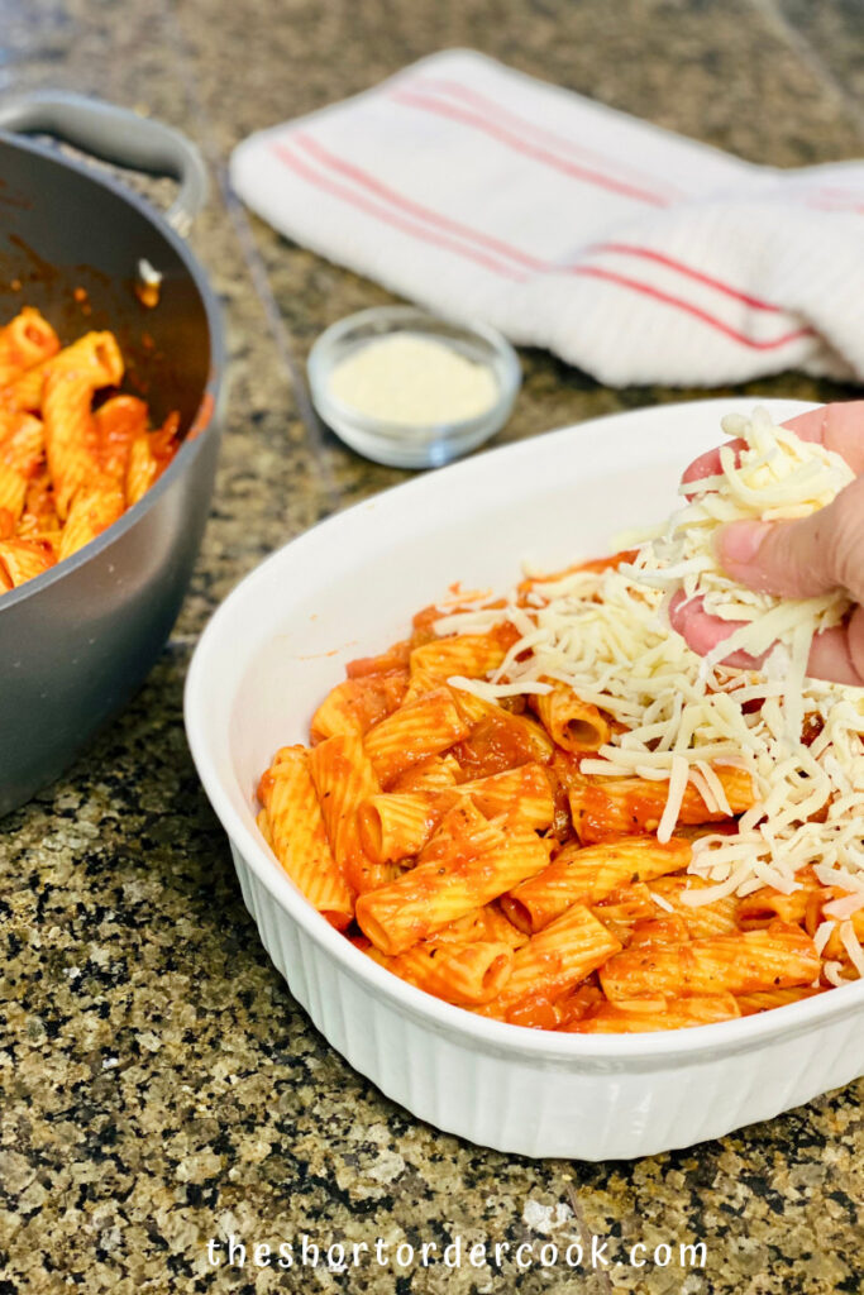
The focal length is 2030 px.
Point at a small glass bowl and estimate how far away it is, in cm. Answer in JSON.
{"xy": [400, 433], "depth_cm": 85.2}
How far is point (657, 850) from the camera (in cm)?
67.2
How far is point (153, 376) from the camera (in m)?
0.801
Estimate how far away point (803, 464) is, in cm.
62.4
